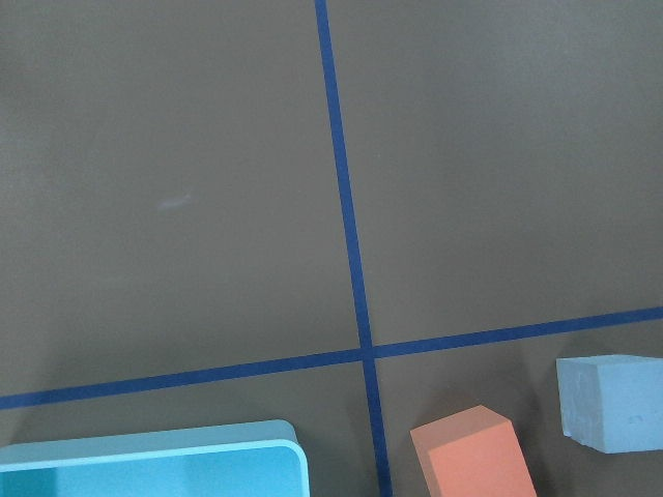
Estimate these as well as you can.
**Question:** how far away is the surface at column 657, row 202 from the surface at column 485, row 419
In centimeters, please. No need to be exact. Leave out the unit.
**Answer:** 25

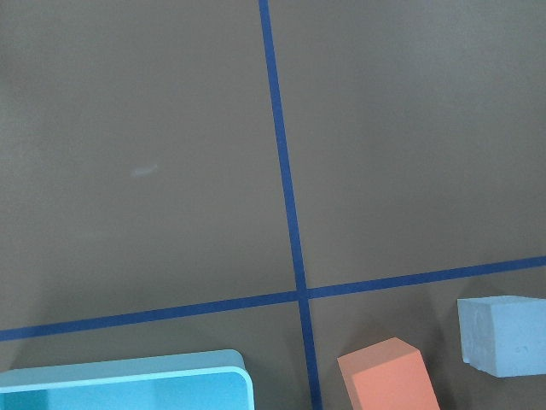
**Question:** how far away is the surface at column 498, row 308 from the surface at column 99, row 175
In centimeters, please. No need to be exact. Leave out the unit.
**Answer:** 39

